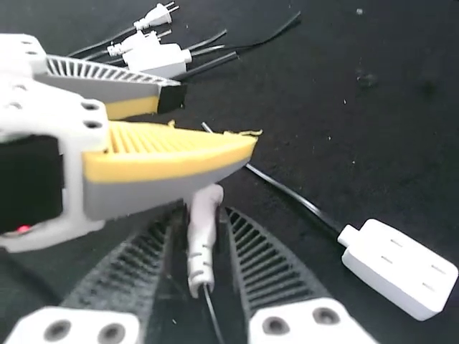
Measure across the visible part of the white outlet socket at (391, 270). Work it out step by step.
True size ~ 3.3 cm
Edges: (378, 292), (412, 238)
Size in the image = sqrt((412 - 378)**2 + (292 - 238)**2) = 64 px
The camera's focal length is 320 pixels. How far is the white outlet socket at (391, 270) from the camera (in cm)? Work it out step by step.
Distance = focal length * true size / size in the image = 320 * 3.3 / 64 = 16.5 cm
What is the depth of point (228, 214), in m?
0.122
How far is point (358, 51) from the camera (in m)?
0.300
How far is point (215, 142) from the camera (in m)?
0.113
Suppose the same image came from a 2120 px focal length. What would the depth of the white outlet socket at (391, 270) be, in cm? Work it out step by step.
Distance = focal length * true size / size in the image = 2120 * 3.3 / 64 = 109.3 cm
